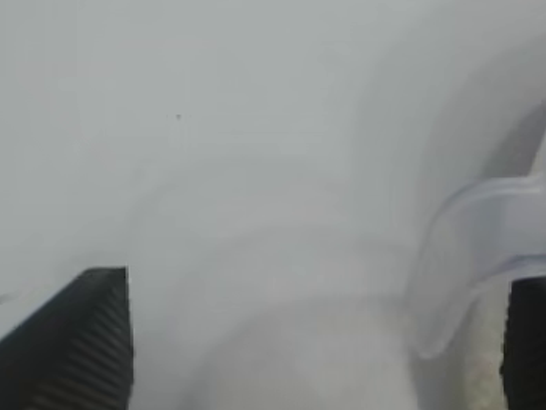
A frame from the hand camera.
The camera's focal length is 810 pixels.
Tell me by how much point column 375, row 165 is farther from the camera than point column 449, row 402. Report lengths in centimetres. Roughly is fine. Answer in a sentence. Measured from the camera, point column 375, row 165 sits behind point column 449, row 402 by 5cm.
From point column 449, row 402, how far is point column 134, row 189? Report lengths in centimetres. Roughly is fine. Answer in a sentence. Going straight from point column 449, row 402 to point column 134, row 189 covers 10cm.
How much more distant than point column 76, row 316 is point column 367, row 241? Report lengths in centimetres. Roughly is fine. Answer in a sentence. How much farther point column 367, row 241 is than point column 76, row 316 from the camera: 12cm.
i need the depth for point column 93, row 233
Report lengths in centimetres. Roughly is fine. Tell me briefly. Point column 93, row 233 lies at roughly 22cm from the camera.
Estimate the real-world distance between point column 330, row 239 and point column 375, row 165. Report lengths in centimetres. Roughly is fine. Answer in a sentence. A straight line from point column 330, row 239 to point column 375, row 165 would be 3cm long.
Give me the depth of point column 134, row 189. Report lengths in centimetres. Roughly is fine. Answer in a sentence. As far as I can tell, point column 134, row 189 is 23cm from the camera.
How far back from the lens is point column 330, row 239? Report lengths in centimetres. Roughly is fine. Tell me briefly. The camera is separated from point column 330, row 239 by 22cm.
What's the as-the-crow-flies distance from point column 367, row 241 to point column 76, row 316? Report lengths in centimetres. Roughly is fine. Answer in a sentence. A string stretched from point column 367, row 241 to point column 76, row 316 would measure 13cm.
